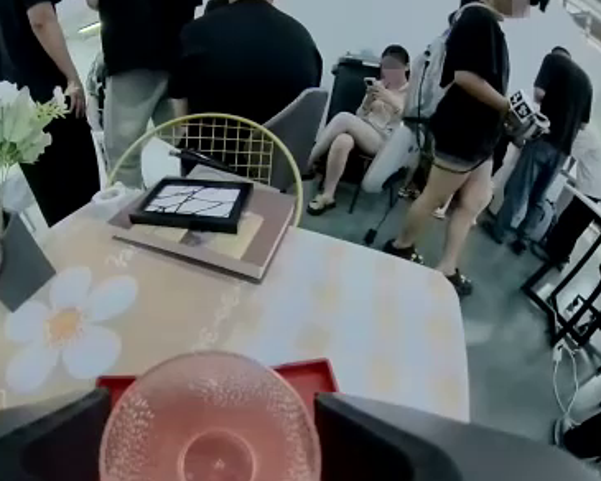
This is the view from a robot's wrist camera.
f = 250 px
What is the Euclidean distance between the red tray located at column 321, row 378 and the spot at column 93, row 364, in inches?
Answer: around 8.3in
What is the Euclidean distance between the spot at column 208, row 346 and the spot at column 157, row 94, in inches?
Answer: around 41.5in
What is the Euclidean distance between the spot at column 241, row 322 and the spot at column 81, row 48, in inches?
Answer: around 104.7in
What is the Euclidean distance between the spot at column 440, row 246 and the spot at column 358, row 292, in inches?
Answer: around 68.1in
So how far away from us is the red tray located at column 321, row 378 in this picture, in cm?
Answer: around 19.9cm
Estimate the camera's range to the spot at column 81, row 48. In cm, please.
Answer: around 129.6cm
